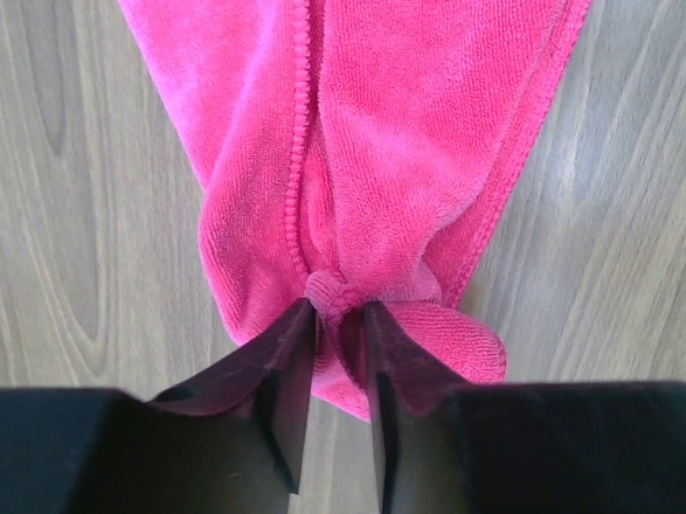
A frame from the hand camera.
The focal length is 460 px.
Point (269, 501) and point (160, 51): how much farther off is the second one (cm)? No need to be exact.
Around 8cm
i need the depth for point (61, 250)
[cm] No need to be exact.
Around 22cm
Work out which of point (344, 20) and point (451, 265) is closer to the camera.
Point (344, 20)
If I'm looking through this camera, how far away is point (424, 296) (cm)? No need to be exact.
Around 17cm
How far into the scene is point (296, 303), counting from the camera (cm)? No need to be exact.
Around 14cm
